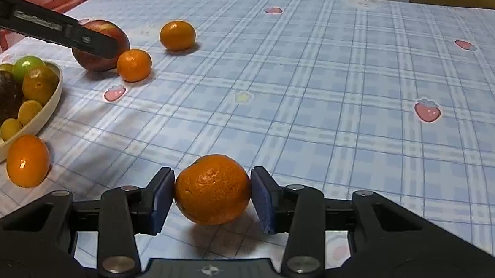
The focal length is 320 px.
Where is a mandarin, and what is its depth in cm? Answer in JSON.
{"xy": [212, 189], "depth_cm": 12.5}
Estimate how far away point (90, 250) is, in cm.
16.5
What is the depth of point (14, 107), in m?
0.276
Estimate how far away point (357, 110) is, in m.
0.233
